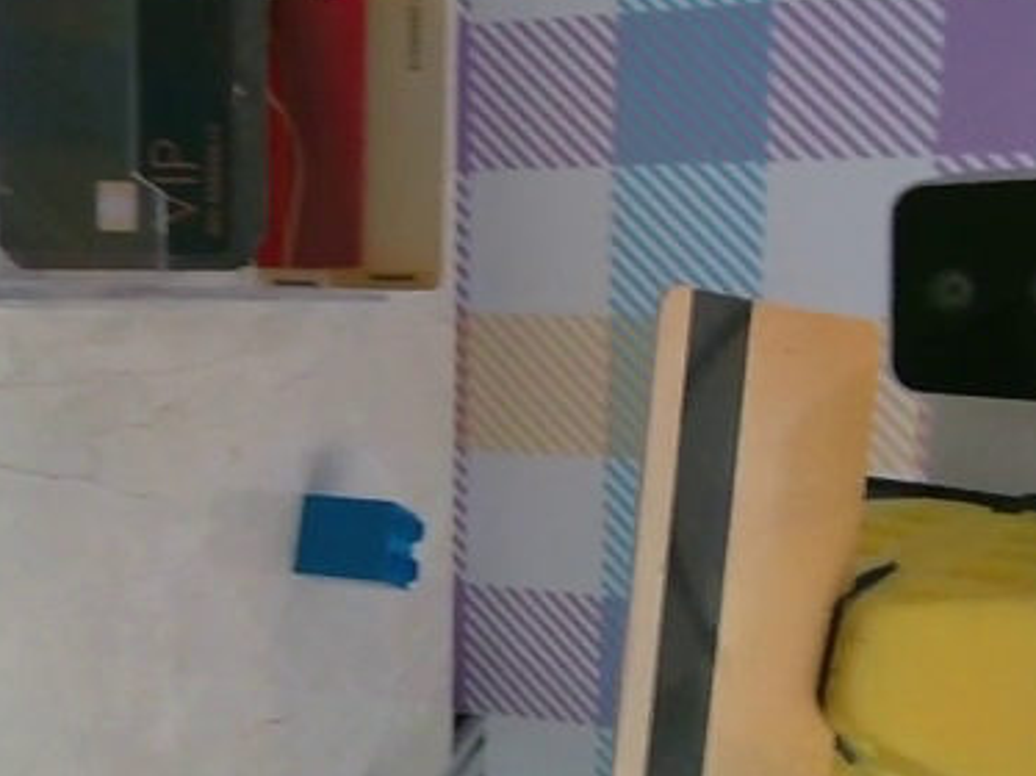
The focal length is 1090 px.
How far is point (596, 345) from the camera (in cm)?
66.6
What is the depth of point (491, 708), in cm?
72.2
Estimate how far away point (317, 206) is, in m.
0.286
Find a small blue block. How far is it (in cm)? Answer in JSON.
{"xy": [353, 536], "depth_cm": 42.4}
